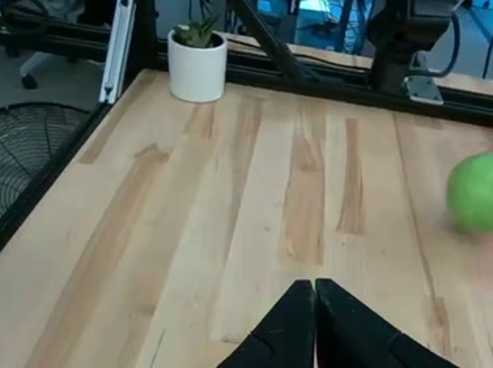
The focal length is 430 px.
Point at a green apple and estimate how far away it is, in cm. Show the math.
Position in the image: (491, 179)
Edges: (490, 152), (490, 230)
Apparent size = 230 − 152 = 78 px
Actual size ≈ 7.5 cm
Depth = focal length × actual size / apparent size = 430 × 7.5 / 78 = 41.3 cm
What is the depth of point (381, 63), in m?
0.61
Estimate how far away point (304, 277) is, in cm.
38.0
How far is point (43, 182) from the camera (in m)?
0.42
